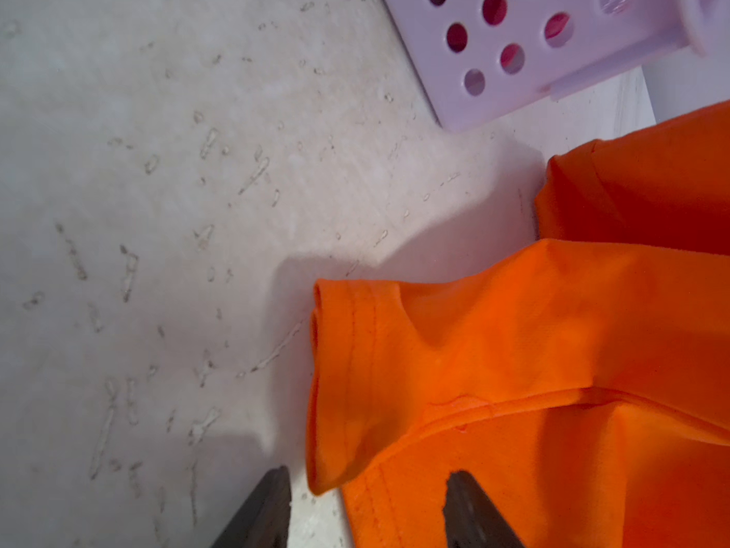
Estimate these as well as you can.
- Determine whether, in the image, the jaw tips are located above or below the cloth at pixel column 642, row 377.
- below
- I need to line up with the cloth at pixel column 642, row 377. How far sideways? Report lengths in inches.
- 4.0 inches right
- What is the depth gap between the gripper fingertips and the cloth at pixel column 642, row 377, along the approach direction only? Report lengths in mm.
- ~41 millimetres
